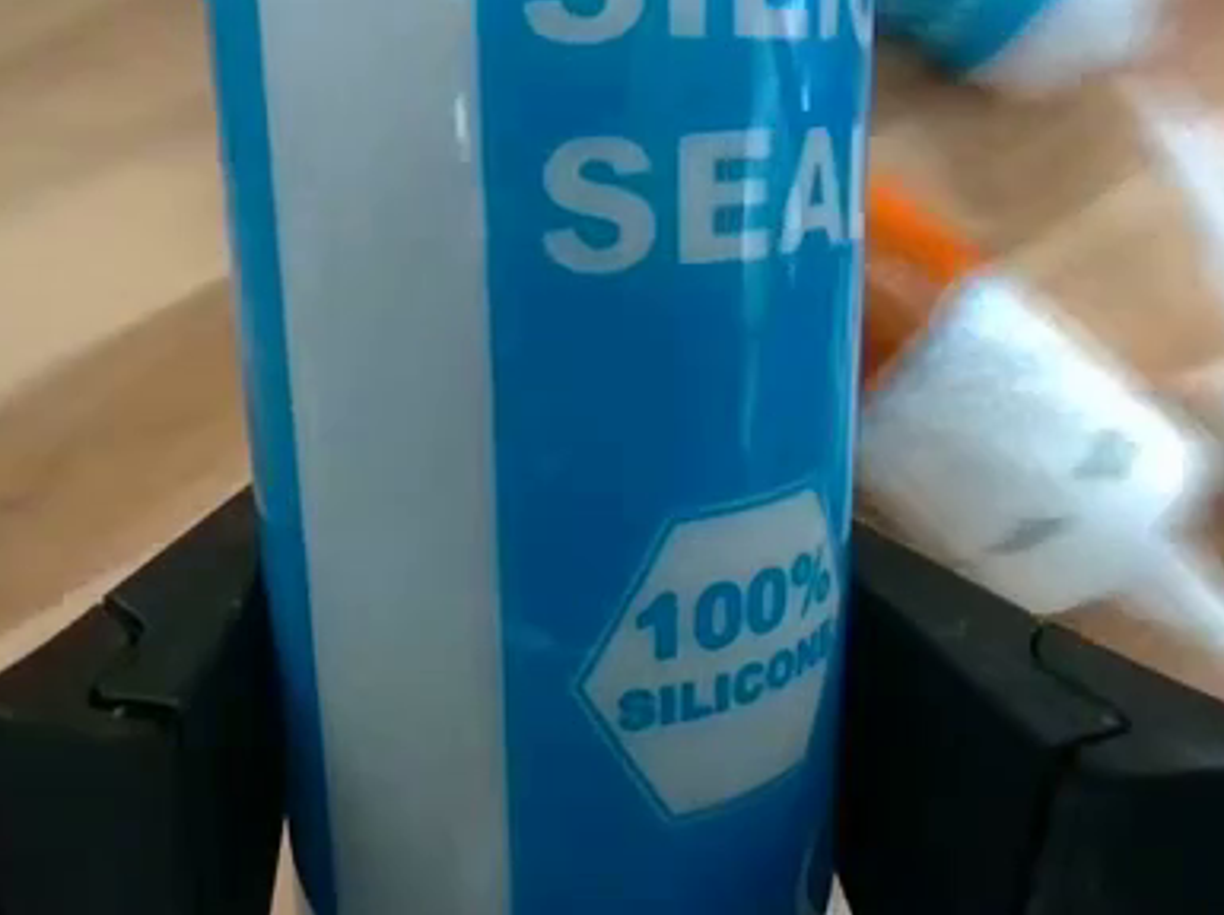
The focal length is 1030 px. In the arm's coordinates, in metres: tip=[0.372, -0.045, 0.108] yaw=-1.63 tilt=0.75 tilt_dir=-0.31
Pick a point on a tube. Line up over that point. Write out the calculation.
Tube: at (548, 325)
Going straight down, the gripper lands at: (574, 542)
Gap right in the picture: about -0.018 m
Gap up in the picture: about 0.002 m
Picture right, in the arm's axes = (cos(yaw), sin(yaw)) = (cos(-1.63), sin(-1.63)) = (-0.059, -0.998)
Picture up, in the arm's axes = (-sin(yaw), cos(yaw)) = (0.998, -0.059)
Move = gap right * picture right + gap up * picture up = -0.018 * (-0.059, -0.998) + 0.002 * (0.998, -0.059) = (0.003, 0.018) m
Target = tip + move = (0.372, -0.045) + (0.003, 0.018) = (0.375, -0.027) m
Length of the move = sqrt(0.003^2 + 0.018^2) = 0.018 m
Already lined up (within 0.02 m)? 0.018 < 0.02, so yes
